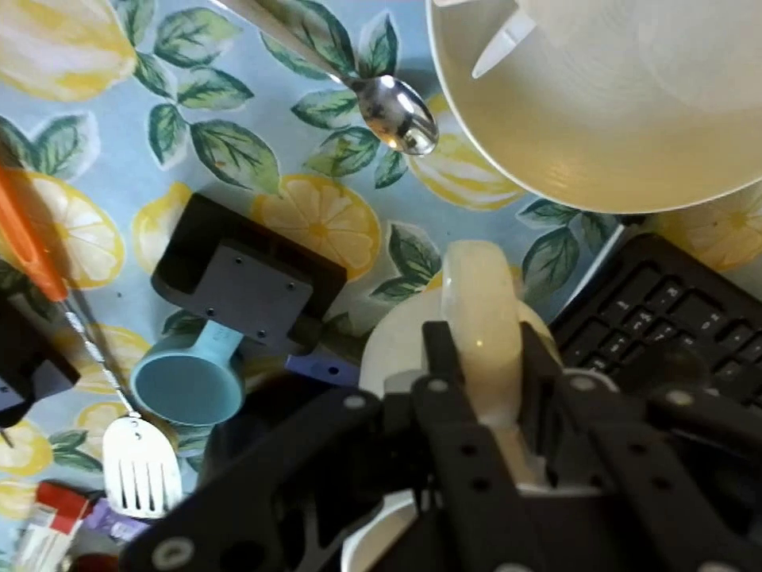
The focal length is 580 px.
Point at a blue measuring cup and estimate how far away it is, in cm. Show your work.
Position in the image: (188, 387)
Edge pixels: (131, 372), (236, 372)
Apparent size = 236 − 131 = 105 px
True size ≈ 6.5 cm
Depth = focal length × true size ÷ apparent size = 580 × 6.5 ÷ 105 = 35.9 cm
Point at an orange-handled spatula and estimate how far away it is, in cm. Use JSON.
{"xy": [15, 223], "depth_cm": 32.2}
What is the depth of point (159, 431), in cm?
43.8
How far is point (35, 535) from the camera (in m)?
0.50
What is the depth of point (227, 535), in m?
0.09
